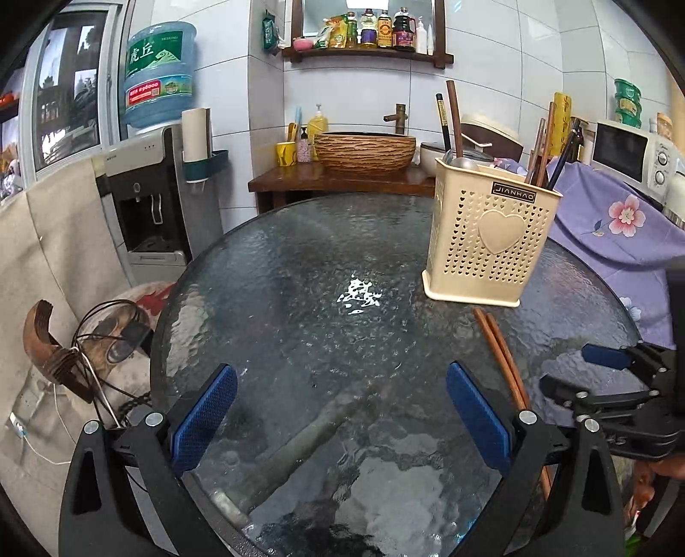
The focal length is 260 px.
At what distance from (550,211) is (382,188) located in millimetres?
637

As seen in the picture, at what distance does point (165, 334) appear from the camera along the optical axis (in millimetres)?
246

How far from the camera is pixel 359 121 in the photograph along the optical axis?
1.045 metres

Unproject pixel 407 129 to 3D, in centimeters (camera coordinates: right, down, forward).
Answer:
(30.7, -74.2, 104.6)

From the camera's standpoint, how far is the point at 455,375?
101 millimetres

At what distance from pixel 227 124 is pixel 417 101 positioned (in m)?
0.834

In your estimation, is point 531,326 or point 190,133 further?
point 190,133

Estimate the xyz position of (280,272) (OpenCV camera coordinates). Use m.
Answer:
(-0.084, -0.021, 0.349)

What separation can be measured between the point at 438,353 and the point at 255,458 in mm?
185

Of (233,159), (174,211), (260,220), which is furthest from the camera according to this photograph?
(233,159)

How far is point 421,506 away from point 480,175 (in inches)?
10.72

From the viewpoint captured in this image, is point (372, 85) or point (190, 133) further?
point (372, 85)

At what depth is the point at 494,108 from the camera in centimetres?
90.1

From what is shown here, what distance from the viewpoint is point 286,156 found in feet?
3.303

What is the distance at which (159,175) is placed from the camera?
588 mm

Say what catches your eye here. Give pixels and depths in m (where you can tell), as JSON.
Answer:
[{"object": "water dispenser", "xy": [150, 193]}, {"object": "cream perforated utensil holder", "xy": [488, 240], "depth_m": 0.242}, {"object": "microwave", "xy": [634, 154]}, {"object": "round glass table", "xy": [300, 300]}, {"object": "woven basin", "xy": [364, 150], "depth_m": 0.755}, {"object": "purple floral cloth", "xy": [621, 223]}]

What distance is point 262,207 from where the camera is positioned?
3.070ft

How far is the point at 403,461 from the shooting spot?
154mm
